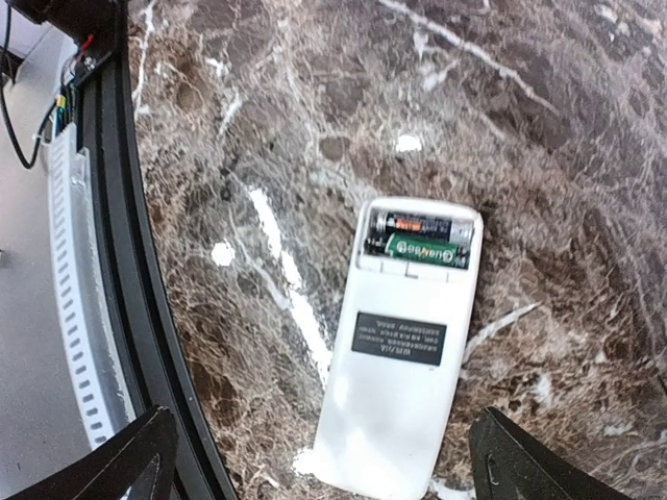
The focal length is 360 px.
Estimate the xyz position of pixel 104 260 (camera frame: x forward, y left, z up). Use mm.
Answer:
(228, 160, -7)

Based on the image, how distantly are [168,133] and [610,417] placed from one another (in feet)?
1.019

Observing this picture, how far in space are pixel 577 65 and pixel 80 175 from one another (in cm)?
37.1

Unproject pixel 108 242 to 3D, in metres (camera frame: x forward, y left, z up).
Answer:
(0.232, 0.159, 0.007)

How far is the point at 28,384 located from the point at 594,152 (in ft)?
1.536

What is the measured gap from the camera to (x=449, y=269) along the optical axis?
0.454 feet

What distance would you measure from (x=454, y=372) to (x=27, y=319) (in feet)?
1.190

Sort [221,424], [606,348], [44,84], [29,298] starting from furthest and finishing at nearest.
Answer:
[44,84] > [29,298] > [221,424] > [606,348]

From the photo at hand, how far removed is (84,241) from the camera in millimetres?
239

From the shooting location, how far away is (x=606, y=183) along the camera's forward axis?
13.3 cm

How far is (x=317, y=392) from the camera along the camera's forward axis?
0.163 metres

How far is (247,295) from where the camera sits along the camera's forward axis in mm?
184

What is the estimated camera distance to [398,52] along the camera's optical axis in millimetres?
180

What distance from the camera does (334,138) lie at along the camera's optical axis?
183mm

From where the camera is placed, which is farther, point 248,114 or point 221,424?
point 248,114

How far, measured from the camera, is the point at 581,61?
0.143 metres

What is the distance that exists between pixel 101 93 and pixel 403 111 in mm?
290

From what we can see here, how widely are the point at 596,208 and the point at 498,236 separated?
53 millimetres

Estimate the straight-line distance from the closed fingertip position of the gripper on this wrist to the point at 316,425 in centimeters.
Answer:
7.4

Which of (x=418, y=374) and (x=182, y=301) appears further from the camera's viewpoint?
(x=182, y=301)

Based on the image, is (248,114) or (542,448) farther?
(248,114)

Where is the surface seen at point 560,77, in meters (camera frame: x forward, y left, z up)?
(0.147, -0.127, 0.093)

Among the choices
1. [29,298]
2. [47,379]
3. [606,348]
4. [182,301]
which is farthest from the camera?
[29,298]

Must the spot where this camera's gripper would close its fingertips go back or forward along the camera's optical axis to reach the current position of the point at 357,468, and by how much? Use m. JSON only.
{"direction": "forward", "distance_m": 0.040}

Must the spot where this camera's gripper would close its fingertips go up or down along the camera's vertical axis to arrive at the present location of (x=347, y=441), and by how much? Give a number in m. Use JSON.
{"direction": "down", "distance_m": 0.029}

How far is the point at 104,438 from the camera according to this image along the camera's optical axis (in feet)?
0.663

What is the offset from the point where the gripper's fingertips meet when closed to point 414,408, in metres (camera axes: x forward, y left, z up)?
(0.037, -0.036, -0.011)
